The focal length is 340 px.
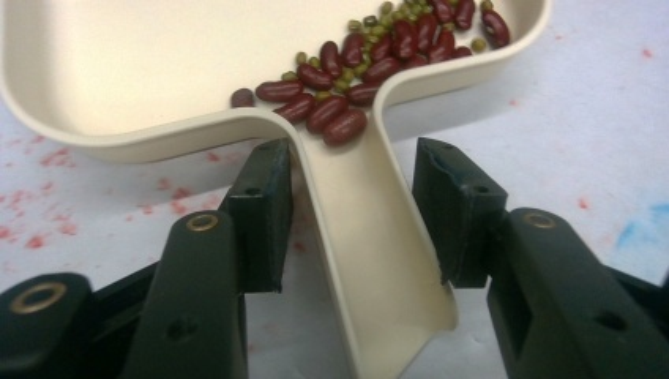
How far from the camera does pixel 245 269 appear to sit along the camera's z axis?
0.08 metres

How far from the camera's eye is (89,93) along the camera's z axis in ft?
0.39

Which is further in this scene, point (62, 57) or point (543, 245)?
point (62, 57)

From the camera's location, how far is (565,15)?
13.7cm

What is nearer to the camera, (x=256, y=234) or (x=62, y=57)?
(x=256, y=234)

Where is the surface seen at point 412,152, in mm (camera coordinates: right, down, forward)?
(26, -13, 116)

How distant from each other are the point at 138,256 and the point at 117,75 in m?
0.07

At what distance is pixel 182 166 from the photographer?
0.368ft

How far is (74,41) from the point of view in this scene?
12.6 cm

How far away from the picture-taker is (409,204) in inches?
4.15

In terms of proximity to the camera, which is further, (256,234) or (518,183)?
(518,183)

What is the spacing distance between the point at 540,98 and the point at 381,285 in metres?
0.09

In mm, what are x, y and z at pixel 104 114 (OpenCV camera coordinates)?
(-79, -26, 117)

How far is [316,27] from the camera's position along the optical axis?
131 mm

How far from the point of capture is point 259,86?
0.12 metres

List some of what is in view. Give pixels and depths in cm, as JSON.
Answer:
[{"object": "dustpan", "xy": [158, 71], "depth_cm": 12.3}]

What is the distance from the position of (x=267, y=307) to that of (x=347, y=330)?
0.02 metres

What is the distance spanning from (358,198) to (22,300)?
82 mm
